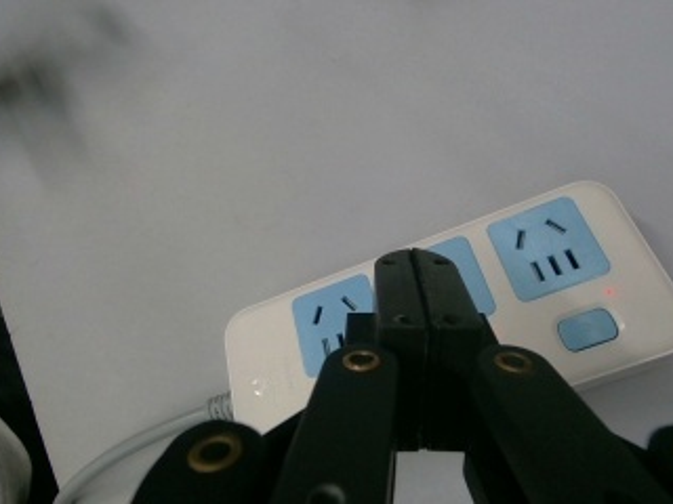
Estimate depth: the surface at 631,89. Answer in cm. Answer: 20.5 centimeters
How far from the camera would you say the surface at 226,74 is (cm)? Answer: 31.5 centimeters
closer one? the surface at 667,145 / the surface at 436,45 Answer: the surface at 667,145
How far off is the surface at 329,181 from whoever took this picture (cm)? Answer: 24.7 centimeters
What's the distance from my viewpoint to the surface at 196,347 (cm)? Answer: 23.4 centimeters
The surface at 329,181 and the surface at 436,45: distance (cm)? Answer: 10.2 centimeters
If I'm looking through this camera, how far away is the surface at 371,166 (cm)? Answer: 24.0 centimeters
